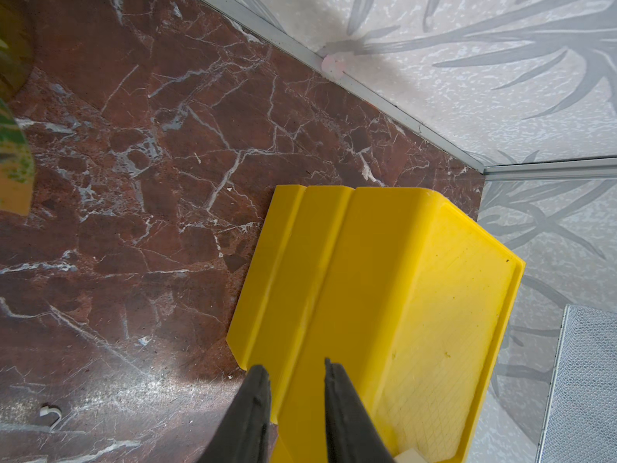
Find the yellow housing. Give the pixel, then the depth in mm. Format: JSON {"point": [409, 281], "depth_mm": 172}
